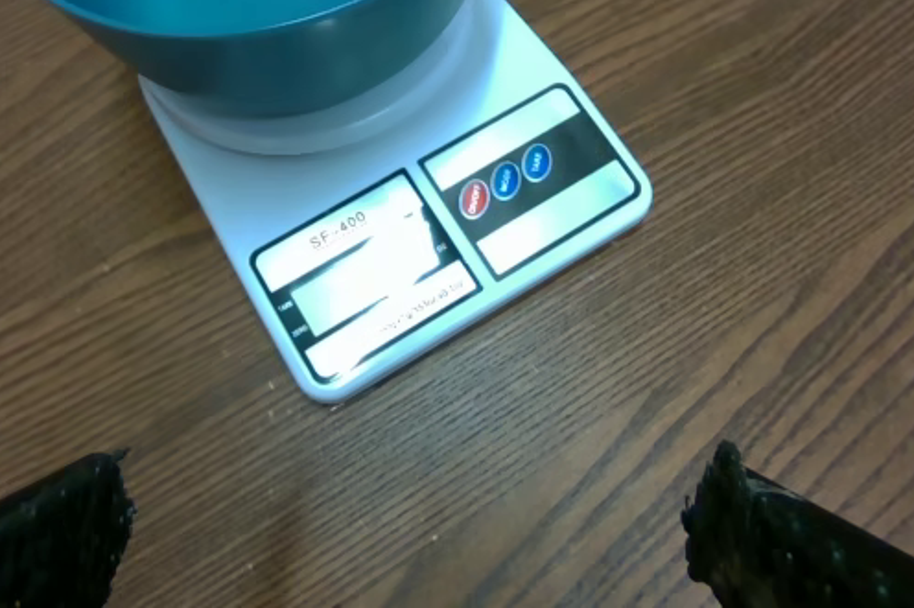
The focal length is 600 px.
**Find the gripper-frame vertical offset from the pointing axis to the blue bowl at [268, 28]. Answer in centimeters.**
Up: 6.2 cm

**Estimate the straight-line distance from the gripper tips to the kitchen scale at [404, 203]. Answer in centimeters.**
14.3 cm

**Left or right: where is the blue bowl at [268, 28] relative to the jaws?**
Left

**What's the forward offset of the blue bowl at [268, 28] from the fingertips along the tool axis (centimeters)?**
9.4 cm

